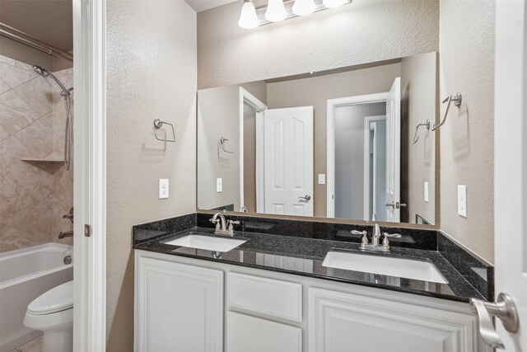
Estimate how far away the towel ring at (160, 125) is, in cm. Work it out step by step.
Opposite edges: (159, 118), (159, 141)
True size ≈ 13.7 cm
Size in pixels = 141 - 118 = 23 px
Focal length ≈ 260 px
Depth = focal length · true size / size in pixels = 260 · 13.7 / 23 = 154.9 cm
